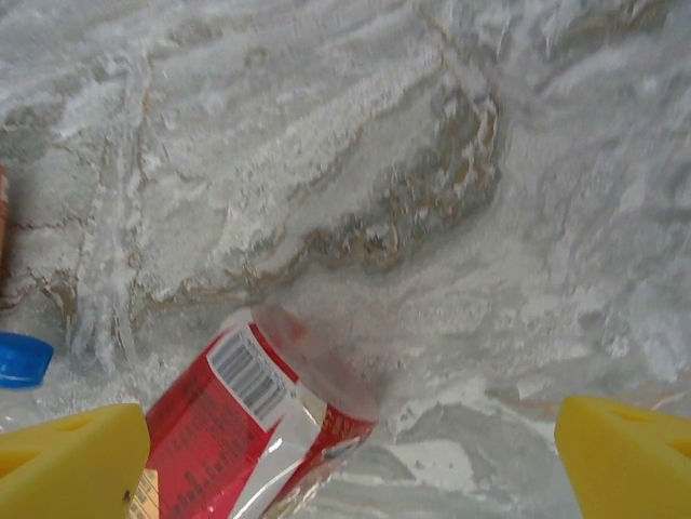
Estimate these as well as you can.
Input: Which way should the blue cap at (22, 359) be pushed to move it toward the nearest side edge of the photo, right or left?
Output: left
Input: Would a stick that only spans the distance from the camera to the blue cap at (22, 359) be long enough to touch the red-labelled bottle at (259, 433) from the camera?
Output: yes
Input: If the two objects were actually the same size, which would look bigger in the image, the blue cap at (22, 359) or the red-labelled bottle at (259, 433)?
Output: the red-labelled bottle
Input: Which direction in the camera image, left or right, would you advise sending the gripper so it ends up nearer the blue cap at (22, 359)?
Output: left
